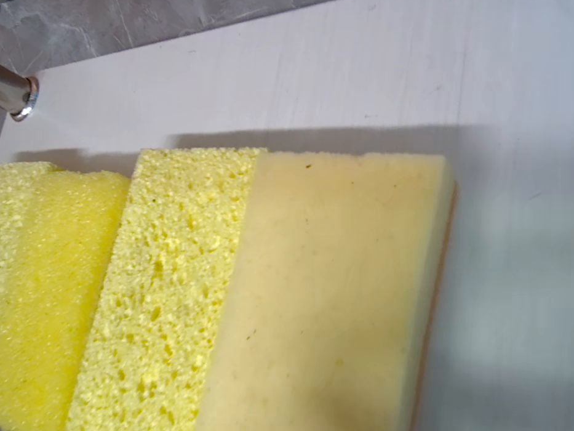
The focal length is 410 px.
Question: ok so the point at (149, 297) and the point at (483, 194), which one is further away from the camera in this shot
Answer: the point at (149, 297)

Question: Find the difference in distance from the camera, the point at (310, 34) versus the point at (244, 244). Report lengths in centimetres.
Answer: 3.8 centimetres

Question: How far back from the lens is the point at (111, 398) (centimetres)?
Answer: 17.7 centimetres

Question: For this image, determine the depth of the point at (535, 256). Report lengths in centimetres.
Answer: 10.7 centimetres

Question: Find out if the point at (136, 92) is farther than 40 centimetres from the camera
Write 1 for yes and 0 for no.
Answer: 0

